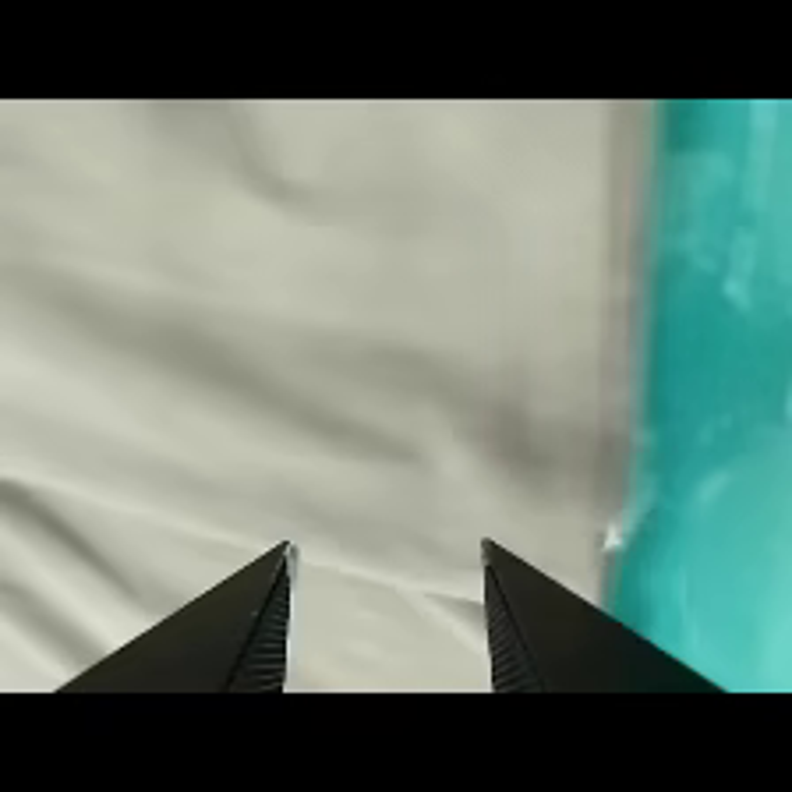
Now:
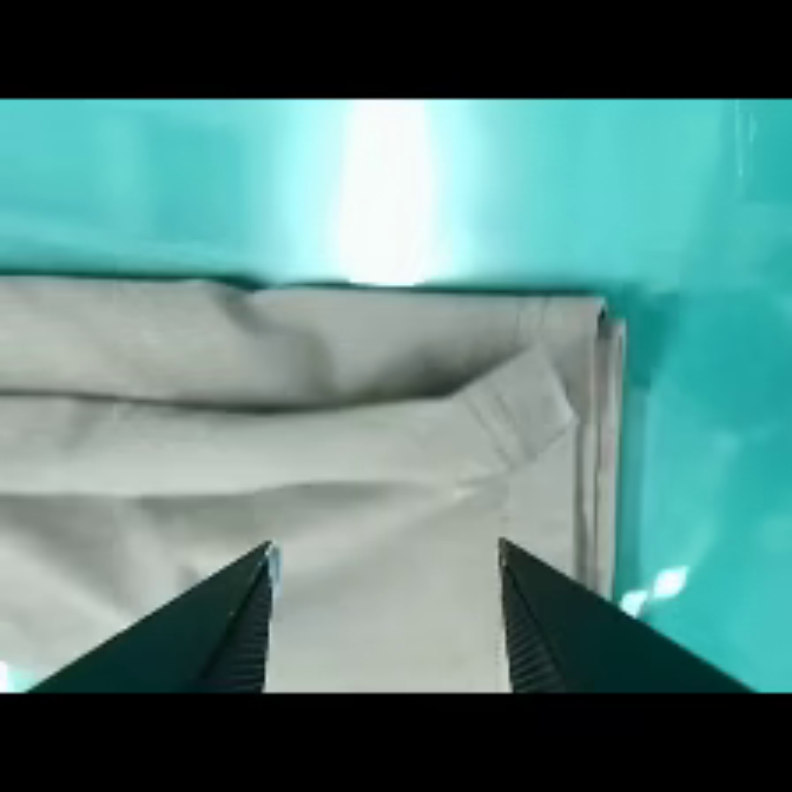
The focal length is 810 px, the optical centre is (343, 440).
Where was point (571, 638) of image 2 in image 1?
on the gripper
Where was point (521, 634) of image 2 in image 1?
on the gripper
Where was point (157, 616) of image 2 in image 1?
on the gripper
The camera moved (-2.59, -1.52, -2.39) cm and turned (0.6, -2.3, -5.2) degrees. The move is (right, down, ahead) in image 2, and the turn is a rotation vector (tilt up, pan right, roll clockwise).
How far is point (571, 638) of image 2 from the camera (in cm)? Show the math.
Match in image 1: it moves with the camera, so can't triangulate
Estimated depth ≈ 12.0 cm
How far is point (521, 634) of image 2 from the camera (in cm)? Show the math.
Match in image 1: it moves with the camera, so can't triangulate
Estimated depth ≈ 14.6 cm
